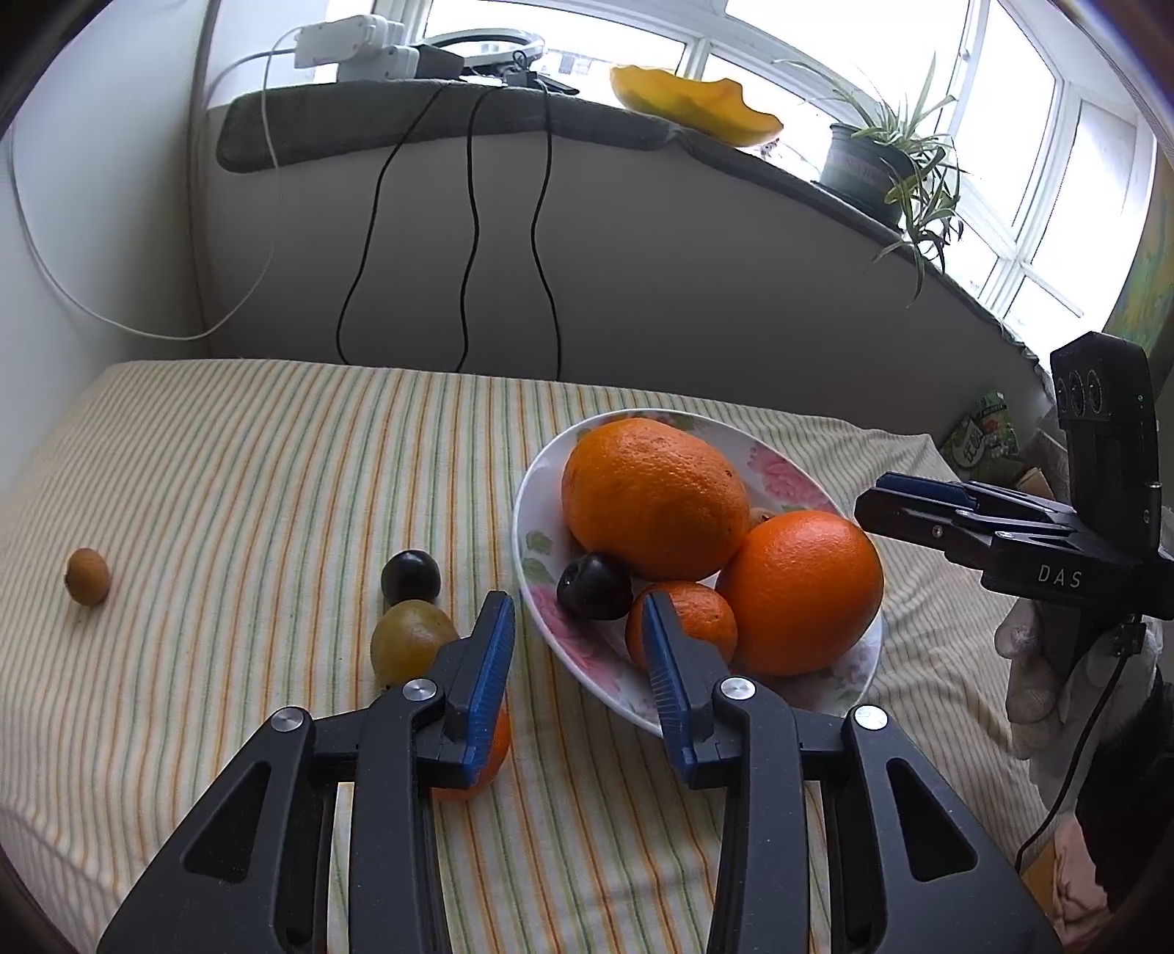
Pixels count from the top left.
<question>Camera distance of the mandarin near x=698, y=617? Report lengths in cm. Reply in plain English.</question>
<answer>The depth of the mandarin near x=698, y=617 is 13.4 cm.</answer>
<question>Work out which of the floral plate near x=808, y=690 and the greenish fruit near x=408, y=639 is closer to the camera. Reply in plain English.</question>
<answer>Of the floral plate near x=808, y=690 and the greenish fruit near x=408, y=639, the camera is closer to the greenish fruit.</answer>
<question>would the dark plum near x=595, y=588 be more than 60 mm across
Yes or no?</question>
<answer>no</answer>
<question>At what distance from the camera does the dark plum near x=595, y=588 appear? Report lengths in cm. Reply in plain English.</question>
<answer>From where the picture was taken, the dark plum near x=595, y=588 is about 14.3 cm away.</answer>
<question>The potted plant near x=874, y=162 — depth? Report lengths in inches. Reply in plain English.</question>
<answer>From the viewpoint of this photo, the potted plant near x=874, y=162 is 13.8 in away.</answer>
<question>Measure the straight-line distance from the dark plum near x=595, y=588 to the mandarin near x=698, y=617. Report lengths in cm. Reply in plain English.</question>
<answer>Straight-line distance, the dark plum near x=595, y=588 to the mandarin near x=698, y=617: 3.4 cm.</answer>
